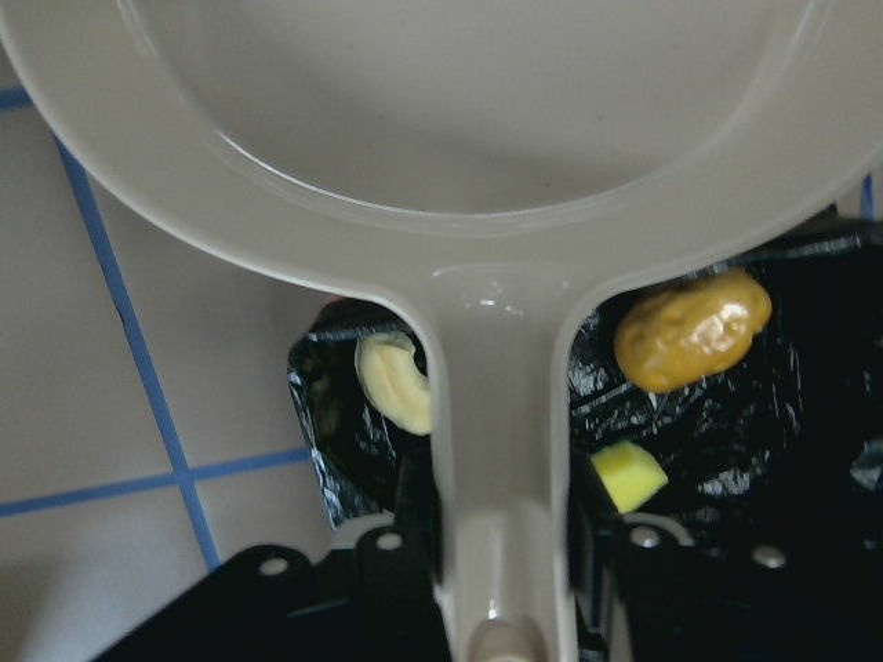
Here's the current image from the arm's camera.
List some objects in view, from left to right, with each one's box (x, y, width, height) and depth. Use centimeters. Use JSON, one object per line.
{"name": "black plastic bag", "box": [288, 214, 595, 331], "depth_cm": 44.2}
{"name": "yellow food chunk", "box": [356, 332, 76, 104], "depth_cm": 38.7}
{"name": "yellow food chunk", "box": [591, 441, 77, 72], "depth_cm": 45.6}
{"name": "yellow food chunk", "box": [614, 269, 157, 124], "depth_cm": 39.1}

